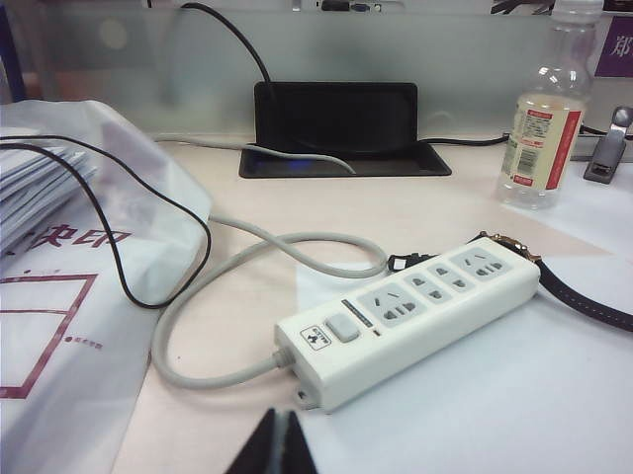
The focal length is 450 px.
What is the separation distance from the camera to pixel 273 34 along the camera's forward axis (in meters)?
0.59

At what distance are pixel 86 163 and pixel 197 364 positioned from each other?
8.96 inches

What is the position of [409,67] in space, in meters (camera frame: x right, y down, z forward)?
(0.119, -0.240, 0.632)

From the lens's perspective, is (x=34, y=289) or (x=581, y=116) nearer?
(x=34, y=289)

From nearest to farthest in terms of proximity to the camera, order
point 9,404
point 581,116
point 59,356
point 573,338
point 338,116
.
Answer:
point 9,404, point 59,356, point 573,338, point 581,116, point 338,116

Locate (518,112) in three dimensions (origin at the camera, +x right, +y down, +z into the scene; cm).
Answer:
(20.0, -13.0, 46.5)

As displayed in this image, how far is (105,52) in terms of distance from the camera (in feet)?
1.92

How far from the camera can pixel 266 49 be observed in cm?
60.1

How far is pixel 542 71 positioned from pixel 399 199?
0.19m

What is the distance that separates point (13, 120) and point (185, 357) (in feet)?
1.00

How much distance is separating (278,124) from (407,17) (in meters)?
0.22

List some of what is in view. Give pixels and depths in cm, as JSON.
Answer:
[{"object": "black desk hatch", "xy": [341, 126], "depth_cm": 61.5}, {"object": "power strip", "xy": [414, 310], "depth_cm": 29.0}]

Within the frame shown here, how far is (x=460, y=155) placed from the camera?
618 millimetres

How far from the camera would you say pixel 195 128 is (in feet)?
2.14

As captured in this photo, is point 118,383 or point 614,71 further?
point 614,71

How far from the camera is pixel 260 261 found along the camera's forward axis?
0.39 metres

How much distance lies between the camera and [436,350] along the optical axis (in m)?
0.30

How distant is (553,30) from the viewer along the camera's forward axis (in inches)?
16.65
